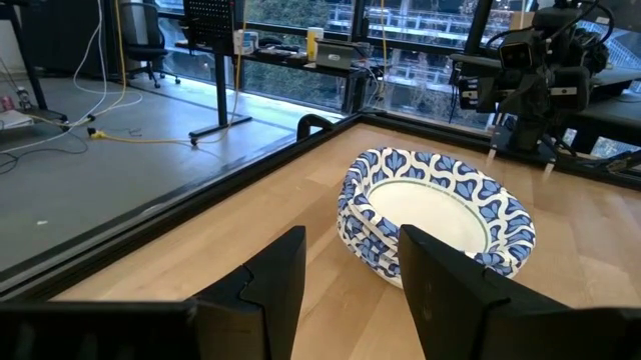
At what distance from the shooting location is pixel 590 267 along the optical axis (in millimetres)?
376

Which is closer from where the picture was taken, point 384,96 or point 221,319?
point 221,319

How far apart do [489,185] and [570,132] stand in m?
0.788

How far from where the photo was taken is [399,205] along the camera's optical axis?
35.2cm

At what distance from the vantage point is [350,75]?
2.040 metres

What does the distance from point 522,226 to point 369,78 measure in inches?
81.46

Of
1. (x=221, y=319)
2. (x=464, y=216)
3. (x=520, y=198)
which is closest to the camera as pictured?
(x=221, y=319)

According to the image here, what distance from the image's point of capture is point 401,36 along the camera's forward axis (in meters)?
3.134

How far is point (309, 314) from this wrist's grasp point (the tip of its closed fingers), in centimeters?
19.5

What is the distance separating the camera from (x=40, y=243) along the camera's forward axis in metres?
1.531

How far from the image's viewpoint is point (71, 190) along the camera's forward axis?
1.945 metres

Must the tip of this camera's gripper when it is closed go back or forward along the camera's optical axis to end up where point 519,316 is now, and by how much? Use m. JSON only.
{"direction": "back", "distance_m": 0.059}

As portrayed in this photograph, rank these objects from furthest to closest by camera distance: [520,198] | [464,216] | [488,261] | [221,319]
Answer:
[520,198], [464,216], [488,261], [221,319]

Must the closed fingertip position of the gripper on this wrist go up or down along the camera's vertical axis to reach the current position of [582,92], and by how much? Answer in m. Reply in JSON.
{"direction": "up", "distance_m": 0.149}

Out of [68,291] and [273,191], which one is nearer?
[68,291]

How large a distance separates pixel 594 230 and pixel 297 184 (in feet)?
1.394

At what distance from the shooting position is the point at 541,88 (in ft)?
1.579

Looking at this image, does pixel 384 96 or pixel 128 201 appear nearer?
pixel 128 201

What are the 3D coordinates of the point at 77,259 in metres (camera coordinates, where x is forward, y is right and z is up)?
(0.291, -0.223, -0.069)

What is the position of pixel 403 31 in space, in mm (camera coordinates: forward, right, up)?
(3108, 766, 1465)

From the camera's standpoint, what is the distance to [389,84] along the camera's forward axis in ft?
10.935

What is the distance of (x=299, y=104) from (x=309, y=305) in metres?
3.481

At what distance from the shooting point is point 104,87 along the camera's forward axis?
3.886 m

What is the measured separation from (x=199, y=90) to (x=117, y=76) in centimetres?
89.9

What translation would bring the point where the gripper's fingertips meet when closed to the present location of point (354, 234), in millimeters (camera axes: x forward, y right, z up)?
(181, 17, -27)

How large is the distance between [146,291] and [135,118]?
336.4 cm

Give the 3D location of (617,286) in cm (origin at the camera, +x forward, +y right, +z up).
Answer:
(35.1, 32.2, -11.3)
